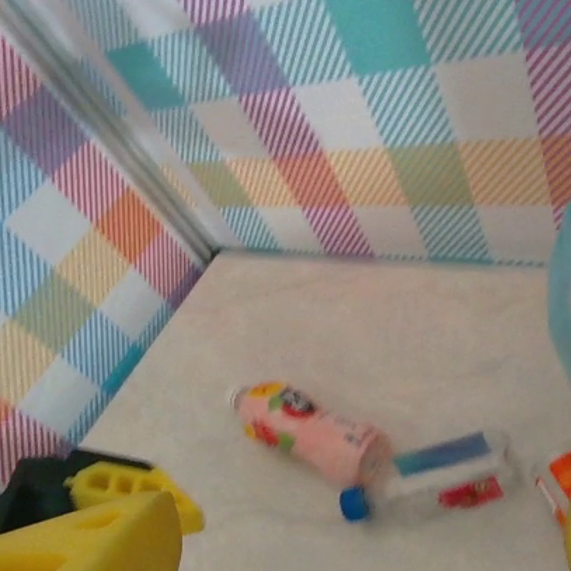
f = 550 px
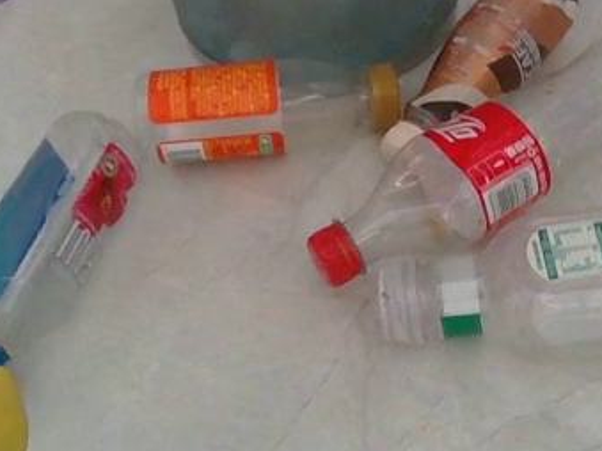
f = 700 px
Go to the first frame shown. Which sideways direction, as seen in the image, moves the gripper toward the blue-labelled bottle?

right

